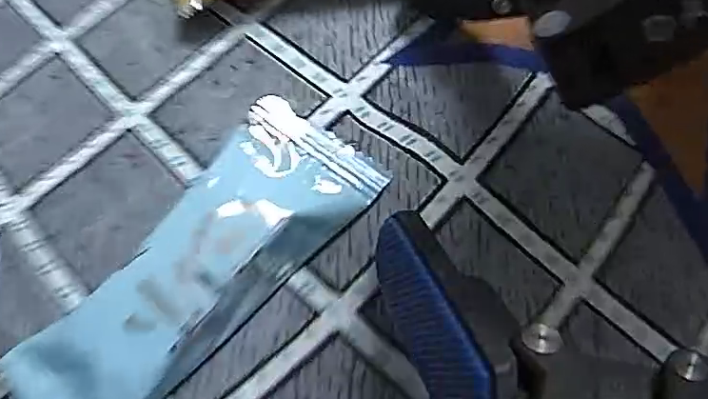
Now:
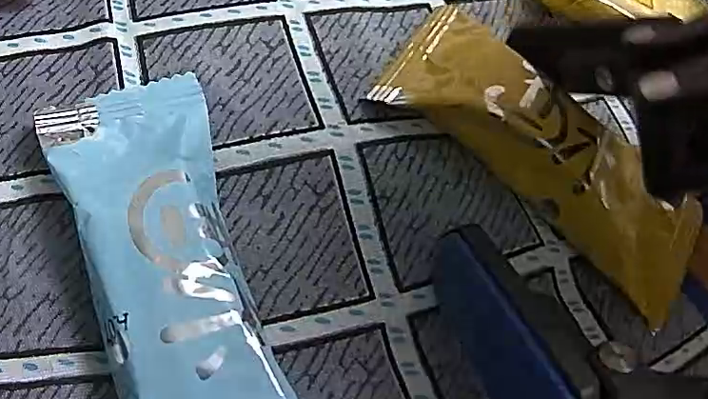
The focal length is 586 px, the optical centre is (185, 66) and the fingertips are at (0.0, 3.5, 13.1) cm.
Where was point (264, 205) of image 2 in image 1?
[99, 188]
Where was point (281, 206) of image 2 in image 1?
[113, 178]
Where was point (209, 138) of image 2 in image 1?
[42, 165]
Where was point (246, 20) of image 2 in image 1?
[33, 69]
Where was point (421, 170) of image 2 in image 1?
[202, 100]
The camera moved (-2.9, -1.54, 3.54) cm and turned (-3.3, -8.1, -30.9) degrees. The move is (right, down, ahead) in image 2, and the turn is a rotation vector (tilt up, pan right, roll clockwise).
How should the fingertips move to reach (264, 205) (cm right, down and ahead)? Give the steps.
Match in image 1: (99, 188)
Lens distortion: small
With the camera's turn undone = (99, 188) rotated by (3.3, 8.1, 30.9) degrees = (139, 115)
Parallax in x = 139 - 264 = -125 px
Pixels from centre = 139 - 185 = -46 px
Depth = (focal length · move right - pixels from centre · move ahead) / parallax = (586 · (-2.9) - (-46) · 3.54) / (-125) = (-1699.4 - (-162.84)) / (-125) = -1536.56 / (-125) = 12.3 cm
Right of the camera = (x - centre x) · depth / focal length = (264 - 185) · 12.3 / 586 = 1.7 cm
Down from the camera = (y - centre y) · depth / focal length = (205 - 66) · 12.3 / 586 = 2.9 cm
Offset = (right, down, depth) - fingertips = (1.7, 2.9, 12.3) - (0.0, 3.5, 13.1) = (1.7, -0.6, -0.8) cm
If I closed now, would that point be between the fingertips? yes
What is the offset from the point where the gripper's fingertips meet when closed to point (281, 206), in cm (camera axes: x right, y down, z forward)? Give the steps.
Match in image 1: (113, 178)
Lens distortion: small
With the camera's turn undone = (113, 178) rotated by (3.3, 8.1, 30.9) degrees = (155, 114)
Parallax in x = 155 - 281 = -126 px
Pixels from centre = 155 - 185 = -30 px
Depth = (focal length · move right - pixels from centre · move ahead) / parallax = (586 · (-2.9) - (-30) · 3.54) / (-126) = (-1699.4 - (-106.2)) / (-126) = -1593.2 / (-126) = 12.6 cm
Right of the camera = (x - centre x) · depth / focal length = (281 - 185) · 12.6 / 586 = 2.1 cm
Down from the camera = (y - centre y) · depth / focal length = (206 - 66) · 12.6 / 586 = 3.0 cm
Offset = (right, down, depth) - fingertips = (2.1, 3.0, 12.6) - (0.0, 3.5, 13.1) = (2.1, -0.5, -0.5) cm
If I closed now, would that point be between the fingertips? maybe
